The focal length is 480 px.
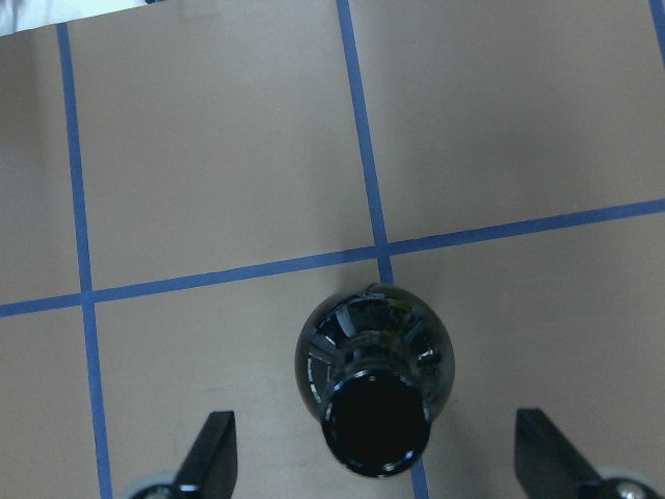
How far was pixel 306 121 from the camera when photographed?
38.8 centimetres

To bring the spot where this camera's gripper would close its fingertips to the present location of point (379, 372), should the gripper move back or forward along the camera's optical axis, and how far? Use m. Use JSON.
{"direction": "back", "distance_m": 0.041}

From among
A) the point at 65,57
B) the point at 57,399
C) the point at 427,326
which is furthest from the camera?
the point at 65,57

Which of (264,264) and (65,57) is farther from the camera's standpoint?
(65,57)

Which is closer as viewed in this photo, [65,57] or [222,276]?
[222,276]

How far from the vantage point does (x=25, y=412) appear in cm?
38.4

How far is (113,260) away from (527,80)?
0.360m

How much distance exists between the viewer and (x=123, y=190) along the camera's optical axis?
0.395 metres

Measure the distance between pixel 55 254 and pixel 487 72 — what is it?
380 millimetres

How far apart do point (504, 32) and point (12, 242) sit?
0.437m

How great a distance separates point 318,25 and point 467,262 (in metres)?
0.227

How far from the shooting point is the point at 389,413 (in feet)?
0.387

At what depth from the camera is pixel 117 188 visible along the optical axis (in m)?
0.396

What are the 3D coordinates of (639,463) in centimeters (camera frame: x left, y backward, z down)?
(-21.8, -34.4, 15.4)

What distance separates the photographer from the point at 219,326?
1.240 feet

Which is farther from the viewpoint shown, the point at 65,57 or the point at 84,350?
the point at 65,57

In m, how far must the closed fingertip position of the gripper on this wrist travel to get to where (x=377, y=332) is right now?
0.036

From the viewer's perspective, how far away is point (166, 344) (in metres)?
0.380

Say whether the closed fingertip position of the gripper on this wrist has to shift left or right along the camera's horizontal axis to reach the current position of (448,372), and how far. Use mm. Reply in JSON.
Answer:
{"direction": "right", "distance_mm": 38}

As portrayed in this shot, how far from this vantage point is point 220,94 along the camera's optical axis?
0.397m

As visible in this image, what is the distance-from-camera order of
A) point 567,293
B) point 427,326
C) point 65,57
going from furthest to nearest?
point 65,57 → point 567,293 → point 427,326

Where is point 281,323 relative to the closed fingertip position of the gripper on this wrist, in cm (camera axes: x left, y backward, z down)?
(5.5, -21.4, 0.0)

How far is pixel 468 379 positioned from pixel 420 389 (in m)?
0.260

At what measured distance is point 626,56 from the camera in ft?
1.220

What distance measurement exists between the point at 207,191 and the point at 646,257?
34.1 centimetres

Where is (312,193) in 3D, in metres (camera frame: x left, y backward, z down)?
(0.020, -0.382, -0.044)

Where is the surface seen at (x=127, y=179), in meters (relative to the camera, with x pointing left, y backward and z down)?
(0.173, -0.396, -0.057)
